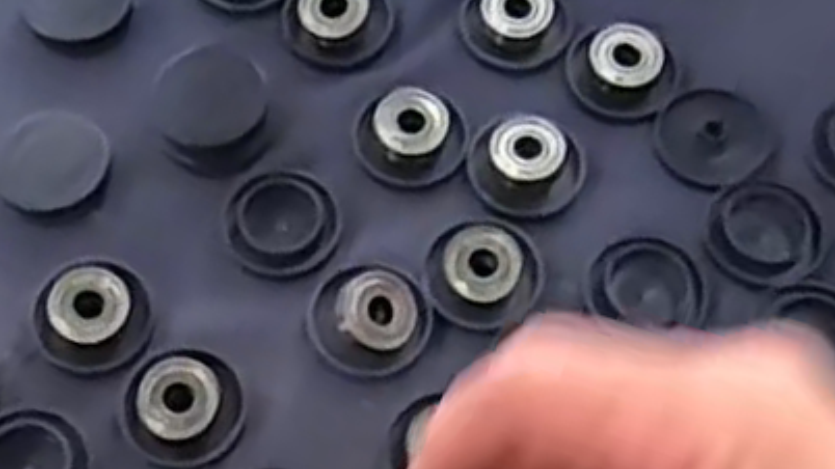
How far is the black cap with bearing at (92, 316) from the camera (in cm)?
37.0
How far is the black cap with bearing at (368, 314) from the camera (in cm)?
37.0
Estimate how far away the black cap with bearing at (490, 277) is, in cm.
37.6
